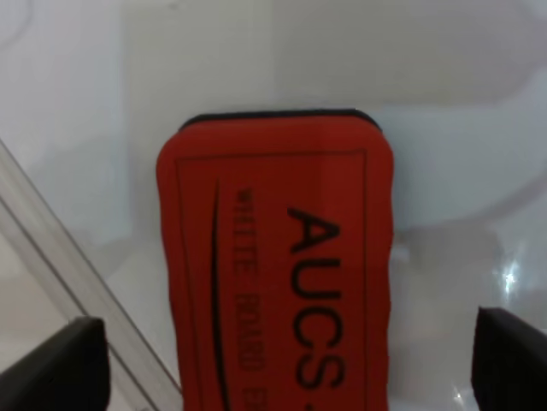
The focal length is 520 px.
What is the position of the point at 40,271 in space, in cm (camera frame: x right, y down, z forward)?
(-7.1, 2.0, 16.0)

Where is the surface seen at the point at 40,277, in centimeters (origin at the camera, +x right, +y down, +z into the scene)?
(-7.2, 2.2, 16.1)

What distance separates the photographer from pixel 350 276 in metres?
0.13

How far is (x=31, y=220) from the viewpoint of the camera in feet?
0.51

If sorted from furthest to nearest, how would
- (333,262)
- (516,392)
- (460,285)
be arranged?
1. (460,285)
2. (333,262)
3. (516,392)

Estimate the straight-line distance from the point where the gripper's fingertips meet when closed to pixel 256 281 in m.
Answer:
0.02

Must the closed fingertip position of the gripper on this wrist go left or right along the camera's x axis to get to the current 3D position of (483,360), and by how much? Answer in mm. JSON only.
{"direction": "right", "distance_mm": 41}

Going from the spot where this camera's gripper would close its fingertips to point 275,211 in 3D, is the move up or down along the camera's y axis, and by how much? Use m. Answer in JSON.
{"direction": "up", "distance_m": 0.029}

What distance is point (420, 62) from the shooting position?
0.14m

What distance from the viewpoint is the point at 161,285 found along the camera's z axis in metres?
0.16

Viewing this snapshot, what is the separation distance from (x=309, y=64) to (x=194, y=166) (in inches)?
1.59

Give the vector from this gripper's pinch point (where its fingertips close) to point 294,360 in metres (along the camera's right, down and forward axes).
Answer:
(0.003, 0.011, 0.020)

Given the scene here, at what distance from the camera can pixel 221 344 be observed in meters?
0.14

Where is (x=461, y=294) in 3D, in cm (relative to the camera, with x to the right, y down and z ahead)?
(5.6, 2.6, 15.7)

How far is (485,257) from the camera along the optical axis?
0.15 metres

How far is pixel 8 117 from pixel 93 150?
24 mm

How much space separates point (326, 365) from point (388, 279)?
30 mm

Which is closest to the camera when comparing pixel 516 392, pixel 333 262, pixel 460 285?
pixel 516 392

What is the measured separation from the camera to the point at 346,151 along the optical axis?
122 millimetres

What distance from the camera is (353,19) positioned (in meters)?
0.13

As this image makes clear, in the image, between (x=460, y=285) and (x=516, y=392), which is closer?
(x=516, y=392)

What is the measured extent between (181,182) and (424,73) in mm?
68

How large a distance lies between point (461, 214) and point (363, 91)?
0.149ft

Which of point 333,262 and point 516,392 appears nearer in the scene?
point 516,392

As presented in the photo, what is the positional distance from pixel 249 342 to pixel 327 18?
3.40 inches

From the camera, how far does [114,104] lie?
141 mm

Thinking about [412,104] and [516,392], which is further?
[412,104]
